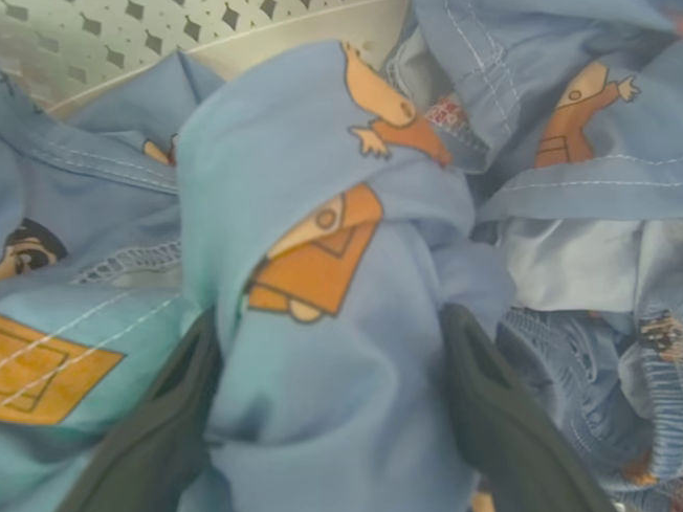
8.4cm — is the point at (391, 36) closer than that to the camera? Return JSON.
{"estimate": false}
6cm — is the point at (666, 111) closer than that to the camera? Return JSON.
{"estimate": false}
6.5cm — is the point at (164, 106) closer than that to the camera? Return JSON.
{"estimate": false}
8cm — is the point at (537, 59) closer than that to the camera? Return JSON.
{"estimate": false}
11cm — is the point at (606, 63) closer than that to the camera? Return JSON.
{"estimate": false}
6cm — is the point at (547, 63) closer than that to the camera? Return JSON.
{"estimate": false}
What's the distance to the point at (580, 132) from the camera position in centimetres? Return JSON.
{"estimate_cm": 13.6}
